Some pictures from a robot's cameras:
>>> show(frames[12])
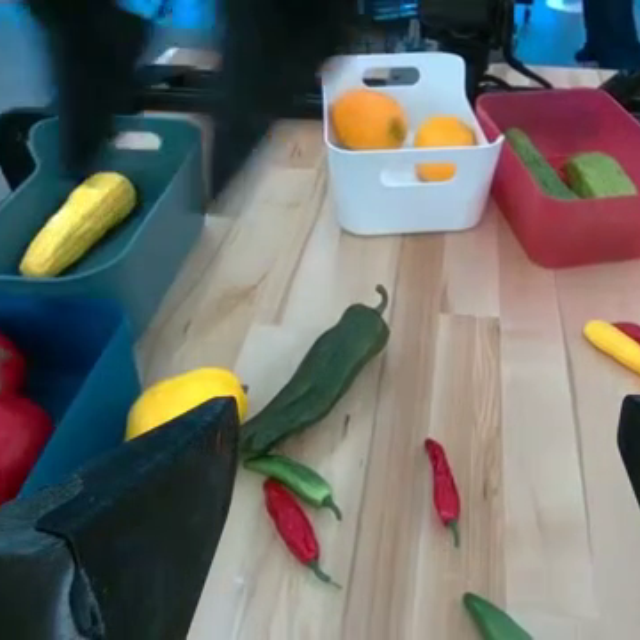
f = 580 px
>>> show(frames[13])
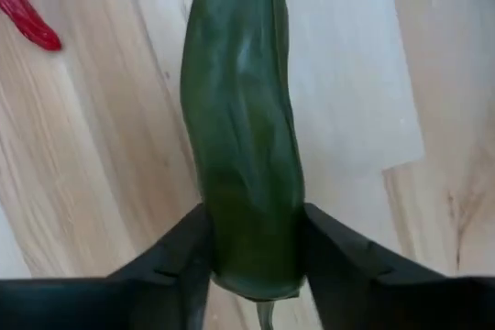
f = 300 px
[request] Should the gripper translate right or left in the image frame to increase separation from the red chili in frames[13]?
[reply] Right
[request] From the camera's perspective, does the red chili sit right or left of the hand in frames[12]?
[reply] Right
